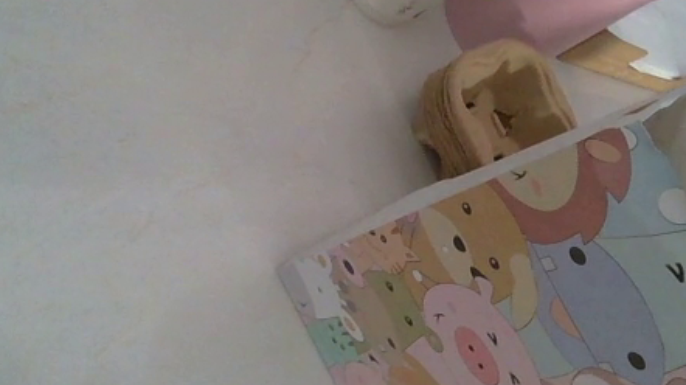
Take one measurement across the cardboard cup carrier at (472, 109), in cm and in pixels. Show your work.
True size ~ 10.9 cm
Edges: (415, 134), (555, 75)
Size in pixels = sqrt((555 - 415)**2 + (134 - 75)**2) = 152 px
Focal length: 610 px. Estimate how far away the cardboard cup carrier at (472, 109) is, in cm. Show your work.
Depth = focal length * true size / size in pixels = 610 * 10.9 / 152 = 43.7 cm
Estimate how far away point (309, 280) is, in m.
0.340
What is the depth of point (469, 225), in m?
0.217
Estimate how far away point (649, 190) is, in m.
0.158
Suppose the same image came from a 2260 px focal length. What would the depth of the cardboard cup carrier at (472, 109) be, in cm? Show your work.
Depth = focal length * true size / size in pixels = 2260 * 10.9 / 152 = 162.1 cm
